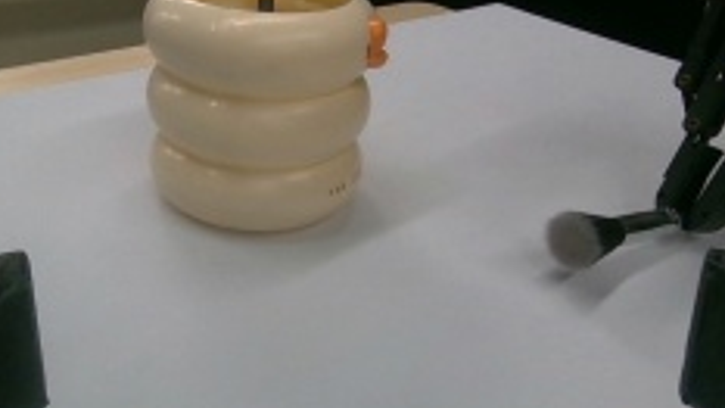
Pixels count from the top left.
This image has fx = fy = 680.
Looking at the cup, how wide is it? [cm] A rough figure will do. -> 10 cm
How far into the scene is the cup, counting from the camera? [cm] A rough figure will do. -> I'd say 27 cm.
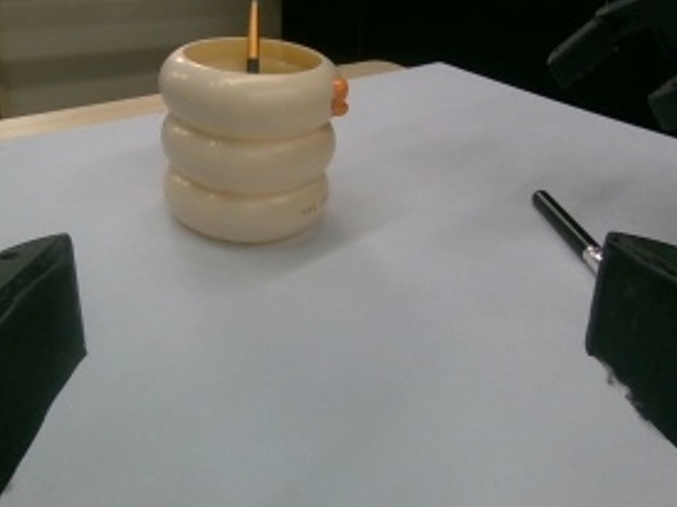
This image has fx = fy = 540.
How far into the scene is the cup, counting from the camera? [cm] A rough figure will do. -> I'd say 27 cm.
